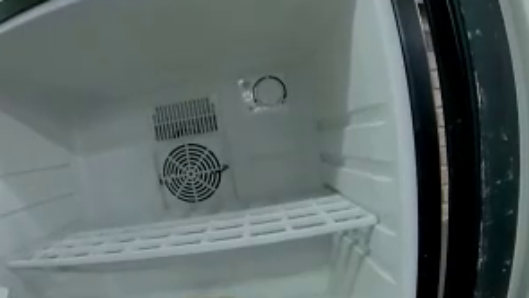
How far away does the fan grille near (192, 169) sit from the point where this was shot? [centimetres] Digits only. 37.1
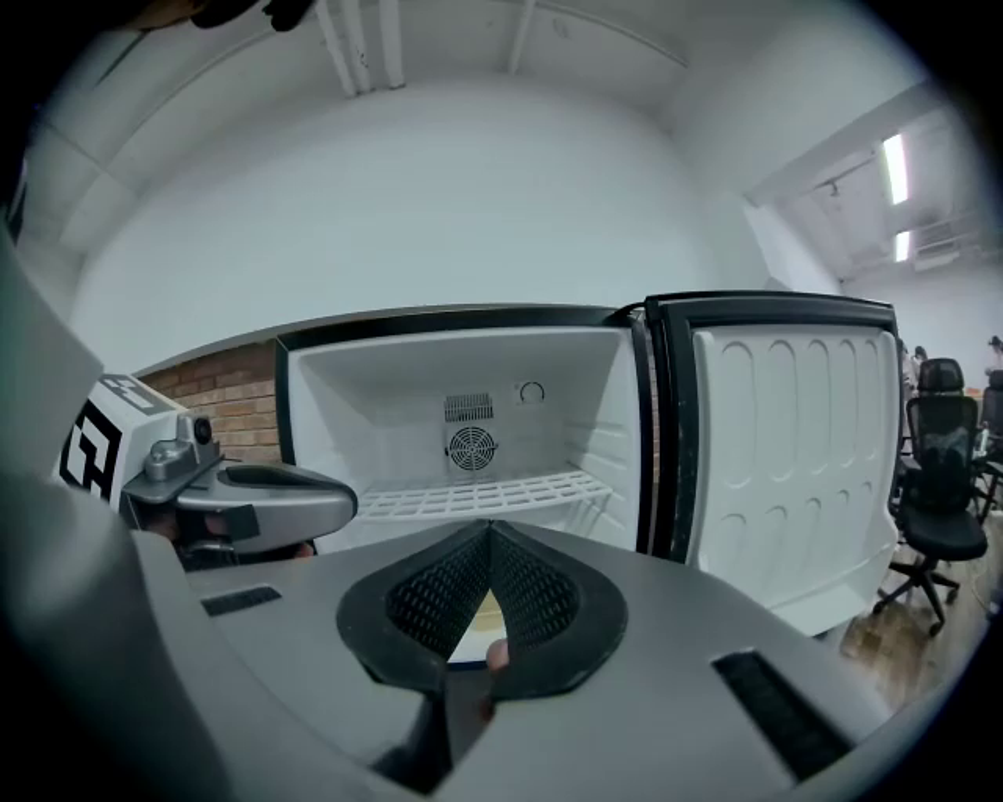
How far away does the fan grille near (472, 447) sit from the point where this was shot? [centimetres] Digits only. 42.9
